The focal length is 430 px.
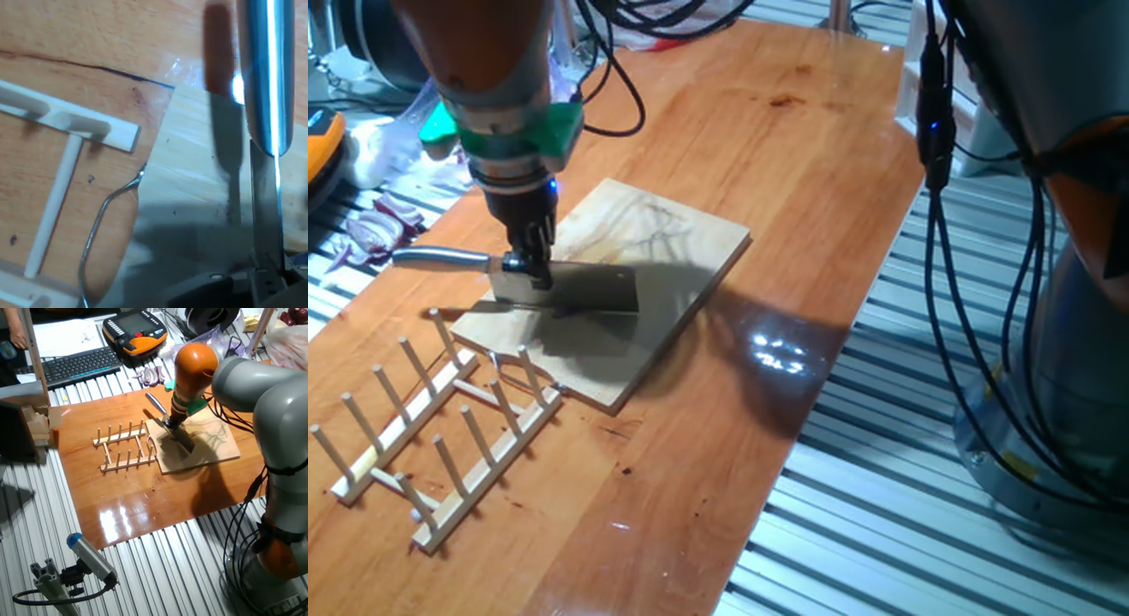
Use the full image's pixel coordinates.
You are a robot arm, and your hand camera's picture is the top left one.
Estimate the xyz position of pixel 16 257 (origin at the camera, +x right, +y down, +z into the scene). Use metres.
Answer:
(-0.097, 0.074, 0.320)

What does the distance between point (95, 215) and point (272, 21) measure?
0.637 feet

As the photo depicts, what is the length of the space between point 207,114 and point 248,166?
0.046m

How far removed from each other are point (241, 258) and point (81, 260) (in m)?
0.112

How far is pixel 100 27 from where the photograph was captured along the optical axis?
0.317m

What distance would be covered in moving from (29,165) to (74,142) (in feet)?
0.122

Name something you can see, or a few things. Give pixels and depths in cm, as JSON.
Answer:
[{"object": "board", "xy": [197, 188], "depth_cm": 29.2}, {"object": "knife", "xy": [267, 101], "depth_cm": 17.5}]

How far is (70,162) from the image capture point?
0.313 m

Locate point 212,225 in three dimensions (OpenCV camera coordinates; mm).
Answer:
(39, 48, 291)

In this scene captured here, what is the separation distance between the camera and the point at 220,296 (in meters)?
0.130

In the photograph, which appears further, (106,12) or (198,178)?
(106,12)

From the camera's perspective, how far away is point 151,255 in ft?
0.965

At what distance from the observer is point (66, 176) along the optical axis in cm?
31.4

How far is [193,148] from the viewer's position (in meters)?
0.293

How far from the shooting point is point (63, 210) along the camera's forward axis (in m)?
0.316

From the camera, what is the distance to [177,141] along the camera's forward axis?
294 millimetres

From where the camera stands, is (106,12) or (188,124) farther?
(106,12)
